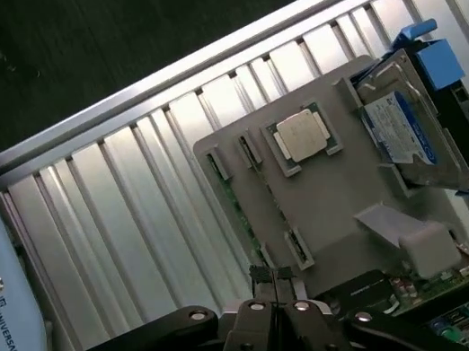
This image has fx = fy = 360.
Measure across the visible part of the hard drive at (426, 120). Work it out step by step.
Real size ≈ 10.5 cm
Edges: (390, 52), (465, 193)
Size in pixels = √((465 − 390)² + (193 − 52)²) = 160 px
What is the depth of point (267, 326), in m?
0.09
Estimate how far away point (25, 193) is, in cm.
37.9
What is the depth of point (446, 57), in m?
0.21
